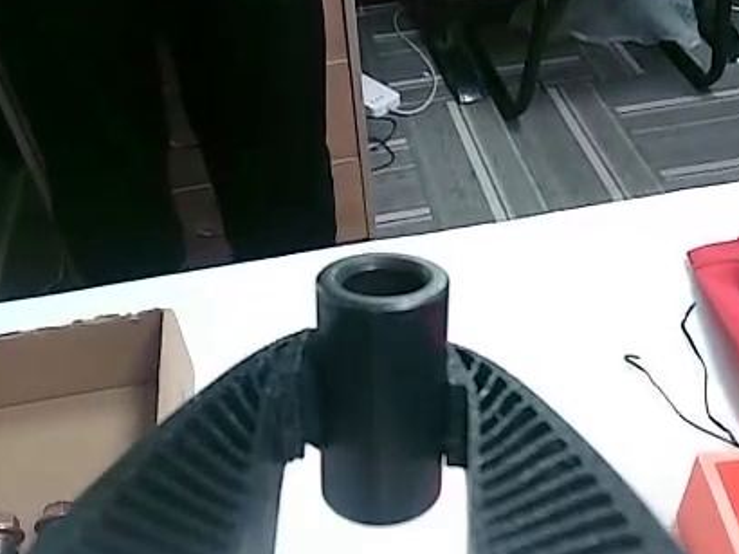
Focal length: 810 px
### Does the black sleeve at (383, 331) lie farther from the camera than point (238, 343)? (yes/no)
no

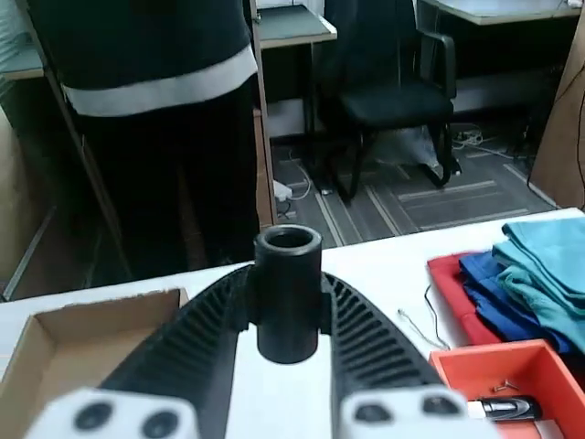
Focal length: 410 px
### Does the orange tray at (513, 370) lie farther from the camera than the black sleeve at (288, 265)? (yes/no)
yes

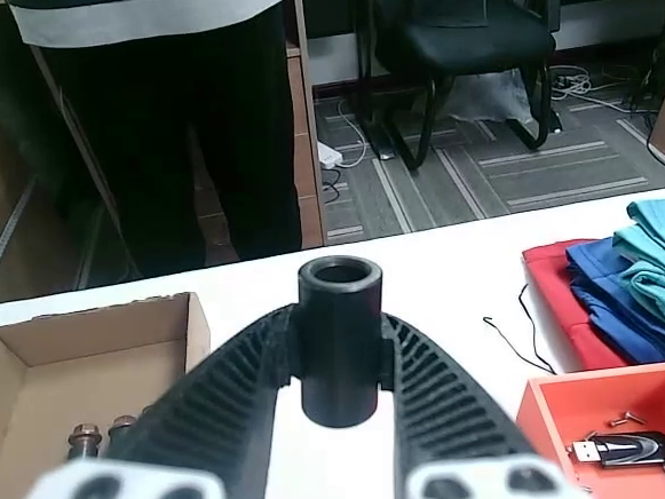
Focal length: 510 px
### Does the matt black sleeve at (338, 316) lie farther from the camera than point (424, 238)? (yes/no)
no

